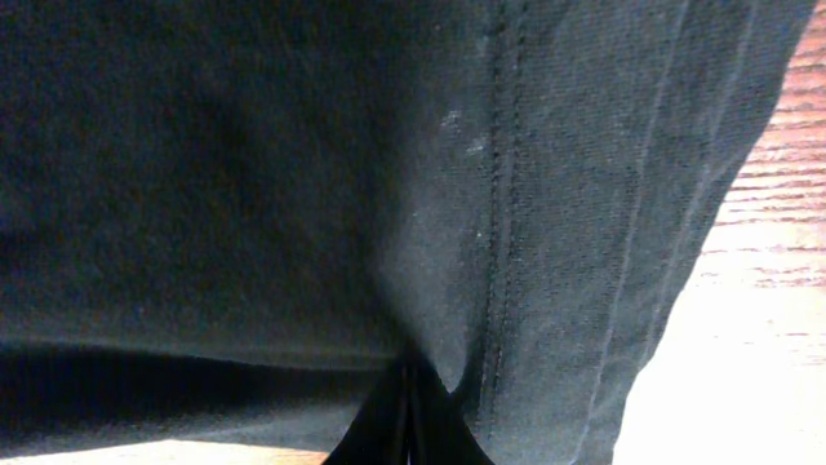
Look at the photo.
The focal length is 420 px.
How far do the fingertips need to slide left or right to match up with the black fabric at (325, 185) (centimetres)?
1.5 cm left, more or less.
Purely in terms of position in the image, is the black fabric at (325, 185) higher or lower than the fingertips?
In the image, the black fabric at (325, 185) appears higher than the fingertips.
